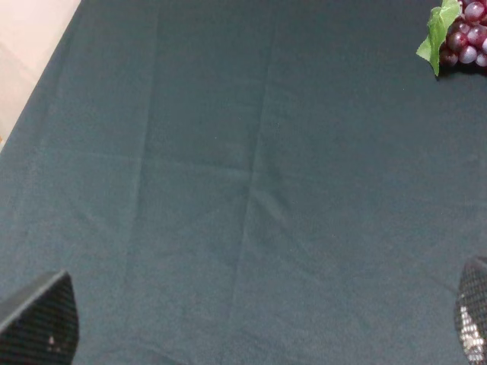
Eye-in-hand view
Along the gripper's pointing direction, the green leaf at (444, 15) lies ahead of the fingertips by 39.2 cm.
The planar move that aligns the end effector with the green leaf at (444, 15) is 19.5 cm to the right and 4.9 cm up.
